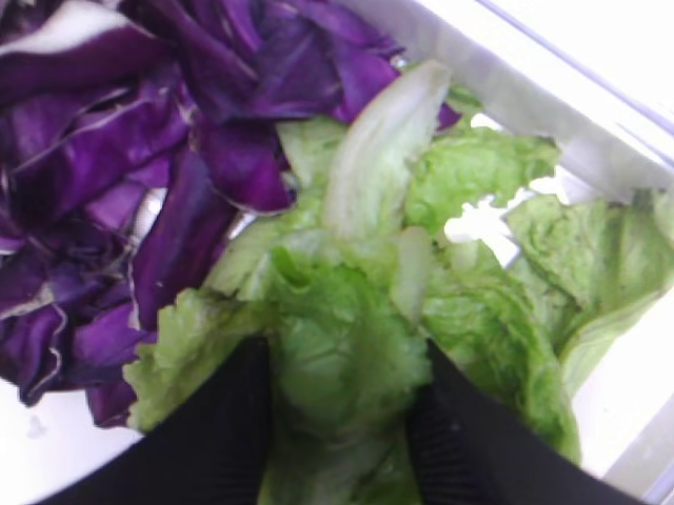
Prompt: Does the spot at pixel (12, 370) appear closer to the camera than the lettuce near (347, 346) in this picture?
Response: No.

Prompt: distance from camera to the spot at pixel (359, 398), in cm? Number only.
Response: 8.9

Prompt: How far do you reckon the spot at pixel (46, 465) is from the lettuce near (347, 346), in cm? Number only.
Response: 11.4

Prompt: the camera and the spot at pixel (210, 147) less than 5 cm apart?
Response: No.

